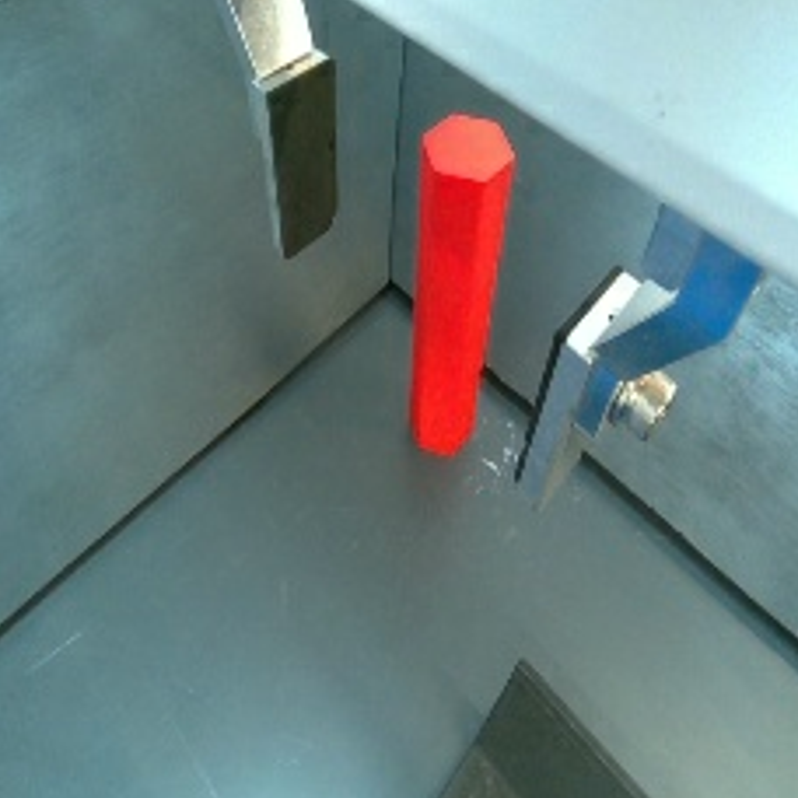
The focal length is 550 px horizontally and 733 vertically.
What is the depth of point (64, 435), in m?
0.305
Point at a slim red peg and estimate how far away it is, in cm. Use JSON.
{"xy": [456, 292], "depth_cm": 26.9}
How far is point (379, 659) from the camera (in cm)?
29.2
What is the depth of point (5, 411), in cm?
29.1
